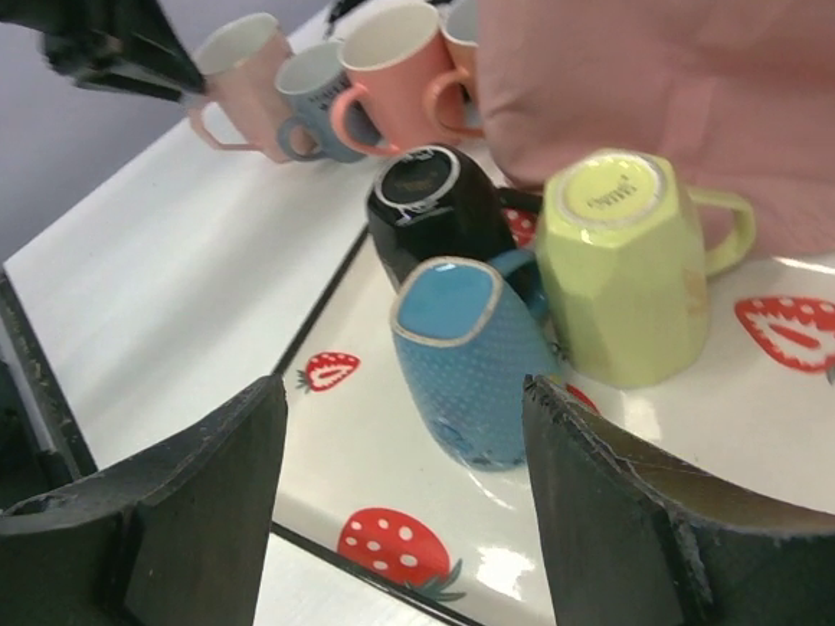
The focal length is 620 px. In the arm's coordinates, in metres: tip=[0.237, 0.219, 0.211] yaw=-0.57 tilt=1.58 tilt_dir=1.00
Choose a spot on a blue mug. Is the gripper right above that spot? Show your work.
Blue mug: at (472, 347)
Where the gripper would land: (543, 602)
Gap right in the image ≈ -0.003 m
Gap up in the image ≈ 0.081 m
Image right, in the arm's axes = (cos(yaw), sin(yaw)) = (cos(-0.57), sin(-0.57)) = (0.842, -0.540)
Image up, in the arm's axes = (-sin(yaw), cos(yaw)) = (0.540, 0.842)
Move = gap right × image right + gap up × image up = -0.003 × (0.842, -0.540) + 0.081 × (0.540, 0.842) = (0.041, 0.070) m
Goal = tip + move = (0.237, 0.219) + (0.041, 0.070) = (0.278, 0.289) m
Length of the move = √(0.041² + 0.070²) = 0.081 m
Lined up (within 0.02 m)? 0.081 ≥ 0.02, so no
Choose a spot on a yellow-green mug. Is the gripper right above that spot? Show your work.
Yellow-green mug: at (629, 265)
Where the gripper would land: (543, 602)
Gap right in the image ≈ 0.069 m
Gap up in the image ≈ 0.107 m
Image right, in the arm's axes = (cos(yaw), sin(yaw)) = (cos(-0.57), sin(-0.57)) = (0.842, -0.540)
Image up, in the arm's axes = (-sin(yaw), cos(yaw)) = (0.540, 0.842)
Move = gap right × image right + gap up × image up = 0.069 × (0.842, -0.540) + 0.107 × (0.540, 0.842) = (0.116, 0.053) m
Goal = tip + move = (0.237, 0.219) + (0.116, 0.053) = (0.353, 0.272) m
Length of the move = √(0.116² + 0.053²) = 0.128 m
Lined up (within 0.02 m)? 0.128 ≥ 0.02, so no
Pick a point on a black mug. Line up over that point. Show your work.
Black mug: at (435, 215)
Where the gripper would land: (543, 602)
Gap right in the image ≈ -0.014 m
Gap up in the image ≈ 0.159 m
Image right, in the arm's axes = (cos(yaw), sin(yaw)) = (cos(-0.57), sin(-0.57)) = (0.842, -0.540)
Image up, in the arm's axes = (-sin(yaw), cos(yaw)) = (0.540, 0.842)
Move = gap right × image right + gap up × image up = -0.014 × (0.842, -0.540) + 0.159 × (0.540, 0.842) = (0.074, 0.141) m
Goal = tip + move = (0.237, 0.219) + (0.074, 0.141) = (0.311, 0.360) m
Length of the move = √(0.074² + 0.141²) = 0.159 m
Lined up already (within 0.02 m)? 0.159 ≥ 0.02, so no
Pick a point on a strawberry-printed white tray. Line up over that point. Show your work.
Strawberry-printed white tray: at (804, 409)
Where the gripper would land: (543, 602)
Gap right in the image ≈ 0.139 m
Gap up in the image ≈ 0.075 m
Image right, in the arm's axes = (cos(yaw), sin(yaw)) = (cos(-0.57), sin(-0.57)) = (0.842, -0.540)
Image up, in the arm's axes = (-sin(yaw), cos(yaw)) = (0.540, 0.842)
Move = gap right × image right + gap up × image up = 0.139 × (0.842, -0.540) + 0.075 × (0.540, 0.842) = (0.158, -0.012) m
Goal = tip + move = (0.237, 0.219) + (0.158, -0.012) = (0.395, 0.207) m
Length of the move = √(0.158² + (-0.012)²) = 0.158 m
Lined up already (within 0.02 m)? 0.158 ≥ 0.02, so no
